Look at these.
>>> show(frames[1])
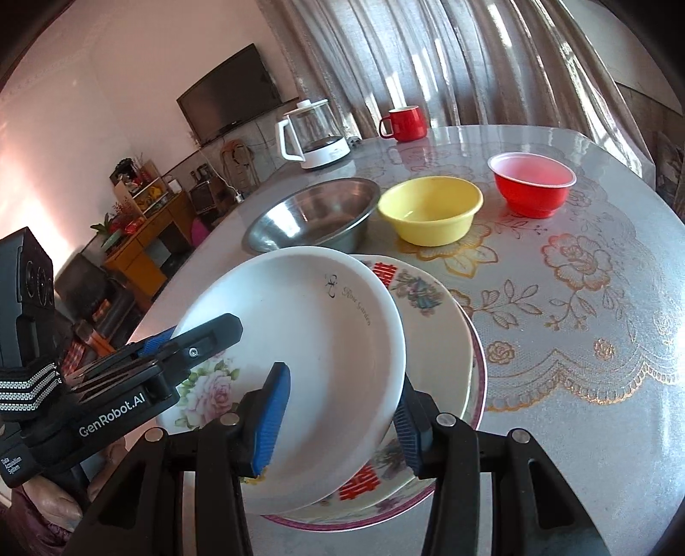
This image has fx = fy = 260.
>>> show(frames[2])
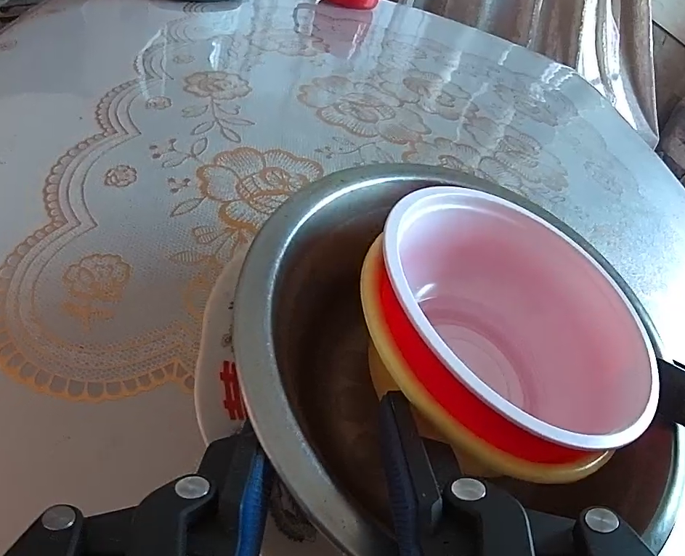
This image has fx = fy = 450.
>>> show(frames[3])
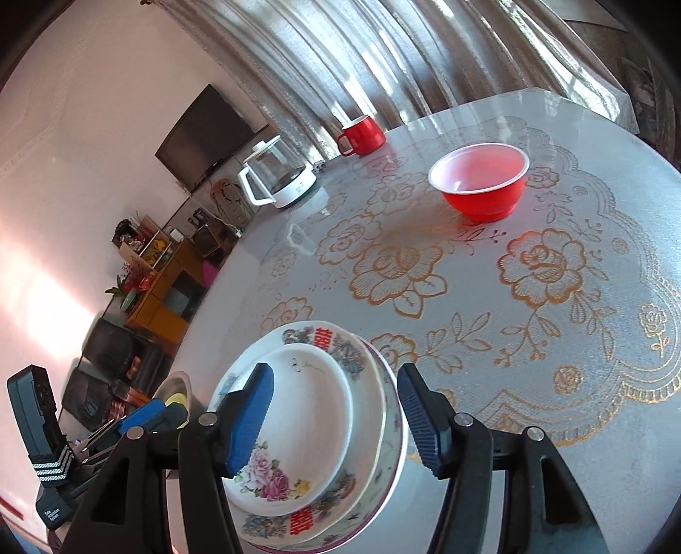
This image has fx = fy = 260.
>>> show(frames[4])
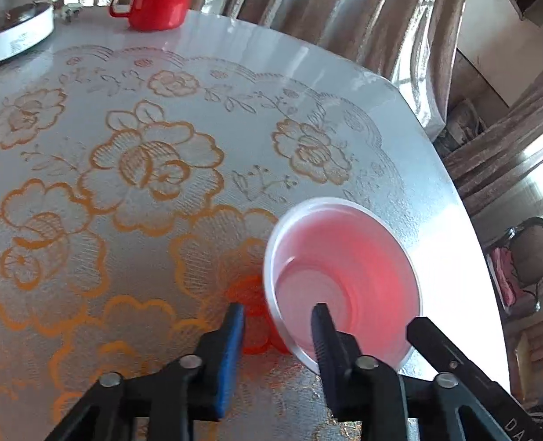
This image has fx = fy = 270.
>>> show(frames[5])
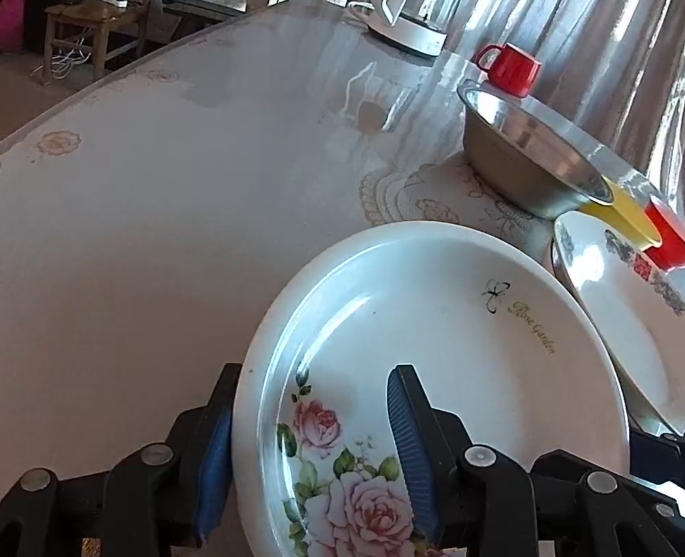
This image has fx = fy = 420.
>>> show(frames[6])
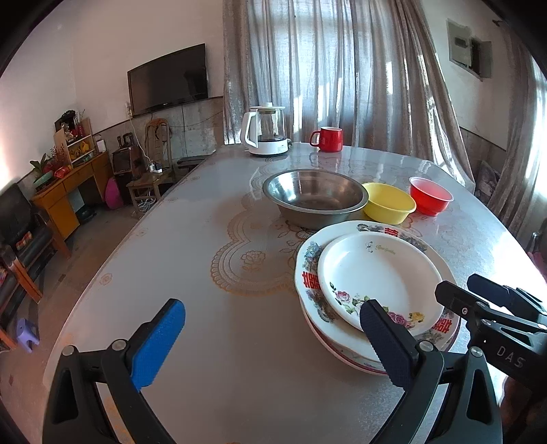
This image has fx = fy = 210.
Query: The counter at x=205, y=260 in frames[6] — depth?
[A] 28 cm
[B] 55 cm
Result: [A]
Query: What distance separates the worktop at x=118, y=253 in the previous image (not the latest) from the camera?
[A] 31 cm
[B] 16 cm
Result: [B]
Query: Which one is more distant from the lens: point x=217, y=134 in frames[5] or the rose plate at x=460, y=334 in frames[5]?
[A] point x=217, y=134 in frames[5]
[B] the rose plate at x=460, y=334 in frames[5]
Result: [A]
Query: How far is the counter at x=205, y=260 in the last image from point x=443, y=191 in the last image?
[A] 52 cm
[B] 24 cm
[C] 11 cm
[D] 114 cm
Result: [A]
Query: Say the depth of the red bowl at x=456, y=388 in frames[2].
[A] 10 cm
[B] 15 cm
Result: [A]
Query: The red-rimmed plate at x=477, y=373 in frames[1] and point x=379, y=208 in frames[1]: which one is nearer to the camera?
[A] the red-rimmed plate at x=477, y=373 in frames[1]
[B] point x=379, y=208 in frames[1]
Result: [A]
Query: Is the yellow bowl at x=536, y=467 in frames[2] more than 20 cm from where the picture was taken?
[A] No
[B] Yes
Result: [A]
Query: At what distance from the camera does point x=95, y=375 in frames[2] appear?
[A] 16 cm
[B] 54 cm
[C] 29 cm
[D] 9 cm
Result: [A]
